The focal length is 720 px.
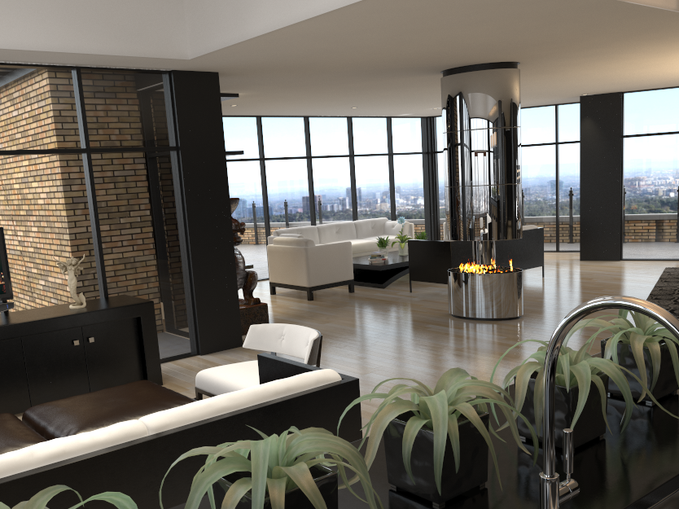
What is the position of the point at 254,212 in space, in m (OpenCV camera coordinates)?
(-1.43, -0.71, 12.24)

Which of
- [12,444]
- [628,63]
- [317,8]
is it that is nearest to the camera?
[12,444]

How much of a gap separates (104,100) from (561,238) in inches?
377

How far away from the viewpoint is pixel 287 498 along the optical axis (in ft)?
3.50

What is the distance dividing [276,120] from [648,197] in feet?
20.7

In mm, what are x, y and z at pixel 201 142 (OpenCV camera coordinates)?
(-1330, -1068, 7059)

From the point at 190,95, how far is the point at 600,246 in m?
7.89

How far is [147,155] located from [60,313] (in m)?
1.83

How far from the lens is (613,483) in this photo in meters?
1.35

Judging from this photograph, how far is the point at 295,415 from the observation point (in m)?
3.10

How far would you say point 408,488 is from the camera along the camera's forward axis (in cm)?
135

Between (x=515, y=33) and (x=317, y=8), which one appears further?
(x=515, y=33)

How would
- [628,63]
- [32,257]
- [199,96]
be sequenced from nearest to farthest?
[32,257] < [199,96] < [628,63]

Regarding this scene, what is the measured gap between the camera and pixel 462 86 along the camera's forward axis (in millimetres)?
7756

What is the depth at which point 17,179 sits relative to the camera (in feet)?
20.1

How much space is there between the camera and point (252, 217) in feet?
40.1

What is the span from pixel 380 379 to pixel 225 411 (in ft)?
10.2

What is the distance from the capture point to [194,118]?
701cm

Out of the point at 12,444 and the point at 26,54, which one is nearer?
the point at 12,444

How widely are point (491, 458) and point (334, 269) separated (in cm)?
870

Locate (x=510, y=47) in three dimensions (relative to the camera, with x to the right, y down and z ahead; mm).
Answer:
(1567, -1881, 6708)

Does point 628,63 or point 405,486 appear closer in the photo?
point 405,486

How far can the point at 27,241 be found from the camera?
6.18m
